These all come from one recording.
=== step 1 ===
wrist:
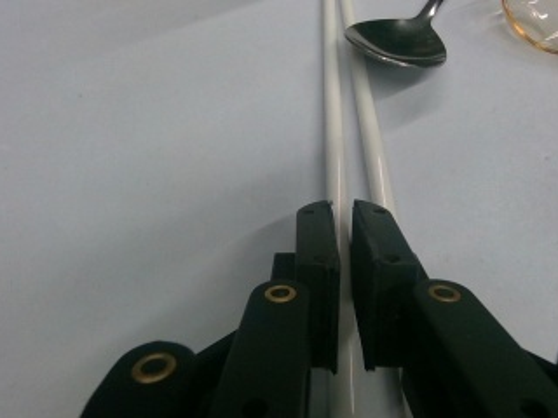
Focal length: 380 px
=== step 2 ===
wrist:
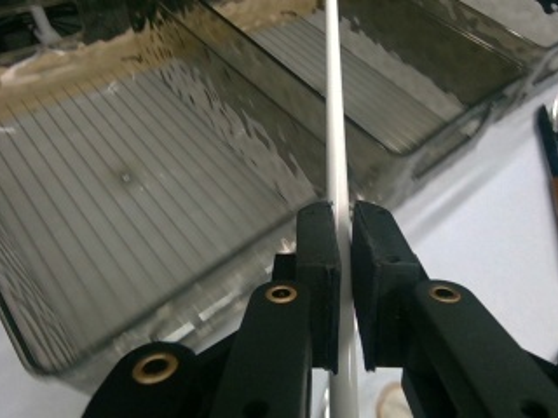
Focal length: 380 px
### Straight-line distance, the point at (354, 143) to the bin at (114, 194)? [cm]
Close to 16 centimetres.

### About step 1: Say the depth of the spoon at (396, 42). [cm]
Approximately 13 centimetres.

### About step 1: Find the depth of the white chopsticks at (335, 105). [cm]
I'd estimate 14 centimetres.

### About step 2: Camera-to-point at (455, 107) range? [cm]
Its depth is about 33 centimetres.

